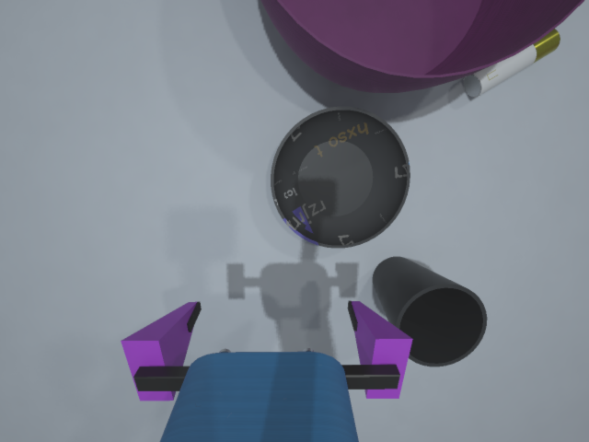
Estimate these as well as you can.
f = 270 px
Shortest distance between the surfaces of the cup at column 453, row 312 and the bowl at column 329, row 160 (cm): 3.5
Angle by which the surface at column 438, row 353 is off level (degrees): 83
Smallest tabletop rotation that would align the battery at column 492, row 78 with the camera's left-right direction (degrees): 31
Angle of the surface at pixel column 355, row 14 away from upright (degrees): 90
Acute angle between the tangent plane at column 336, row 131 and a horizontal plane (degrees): 35
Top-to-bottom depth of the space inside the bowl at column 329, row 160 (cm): 2.4
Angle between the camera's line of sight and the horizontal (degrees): 78
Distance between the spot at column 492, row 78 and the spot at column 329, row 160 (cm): 14.7
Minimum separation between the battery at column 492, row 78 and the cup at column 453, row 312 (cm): 15.5
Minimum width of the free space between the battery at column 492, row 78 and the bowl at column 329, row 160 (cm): 8.2
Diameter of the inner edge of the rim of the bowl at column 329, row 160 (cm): 11.2
